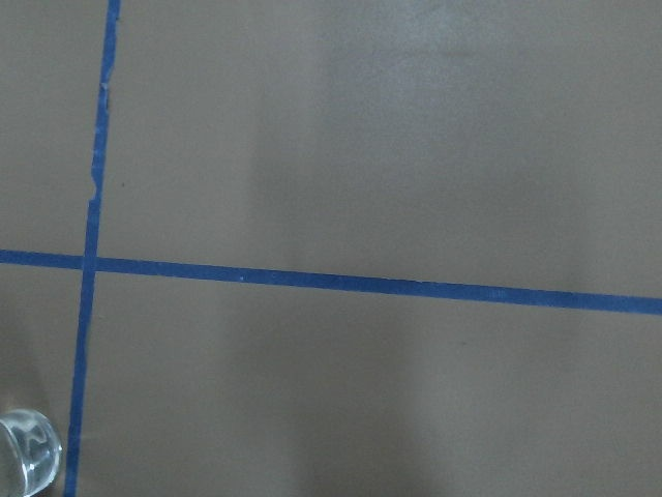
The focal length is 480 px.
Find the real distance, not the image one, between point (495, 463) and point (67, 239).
0.328 m
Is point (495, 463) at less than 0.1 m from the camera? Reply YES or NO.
NO
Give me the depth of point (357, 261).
0.315 m
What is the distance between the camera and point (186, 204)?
0.333 m
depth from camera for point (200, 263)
0.330 m
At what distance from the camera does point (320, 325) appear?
0.317 m
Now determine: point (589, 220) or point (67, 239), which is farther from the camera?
point (67, 239)
